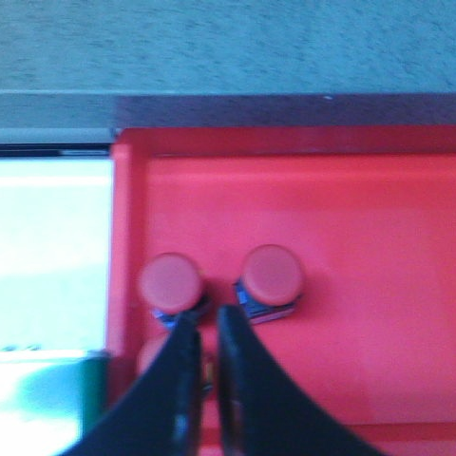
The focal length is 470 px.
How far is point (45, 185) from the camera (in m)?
0.386
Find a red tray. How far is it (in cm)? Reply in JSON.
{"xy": [393, 216], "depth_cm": 37.7}
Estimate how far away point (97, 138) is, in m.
0.388
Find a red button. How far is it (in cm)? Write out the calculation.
Position in the image: (273, 275)
Endpoints: (241, 275), (303, 275)
Apparent size = 303 - 241 = 62 px
Real size: about 3.7 cm
Depth = focal length * real size / apparent size = 470 * 3.7 / 62 = 28.0 cm
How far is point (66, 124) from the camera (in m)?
0.338
